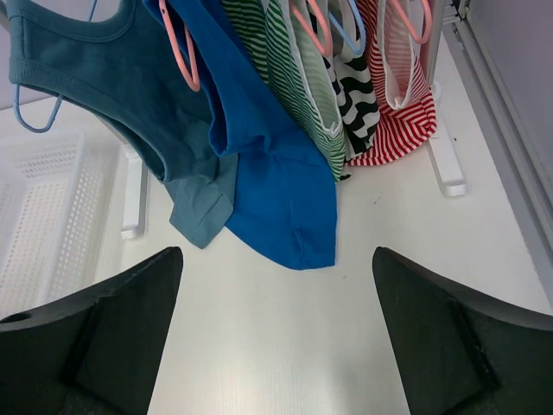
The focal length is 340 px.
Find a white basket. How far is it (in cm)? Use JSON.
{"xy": [53, 181], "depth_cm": 67.8}
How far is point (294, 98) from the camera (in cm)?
42.6
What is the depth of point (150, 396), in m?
0.114
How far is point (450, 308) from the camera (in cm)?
8.3
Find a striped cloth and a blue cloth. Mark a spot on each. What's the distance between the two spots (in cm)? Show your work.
Striped cloth: pixel (403, 129), depth: about 50.5 cm
Blue cloth: pixel (282, 215), depth: about 52.5 cm
Difference across the image: about 22.3 cm
Depth difference = 52.5 - 50.5 = 2.0 cm
Distance = sqrt(difference across the image^2 + depth difference^2) = sqrt(22.3^2 + 2.0^2) = 22.4 cm
